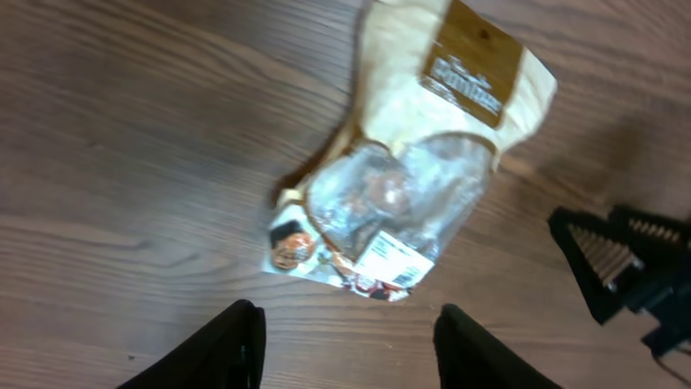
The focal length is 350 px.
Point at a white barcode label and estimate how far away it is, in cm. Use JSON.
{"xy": [392, 264], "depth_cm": 26.8}
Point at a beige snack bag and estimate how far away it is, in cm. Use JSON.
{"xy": [457, 90], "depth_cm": 22.0}
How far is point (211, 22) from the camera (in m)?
0.21
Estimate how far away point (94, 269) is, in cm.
27.4
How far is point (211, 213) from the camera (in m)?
0.27
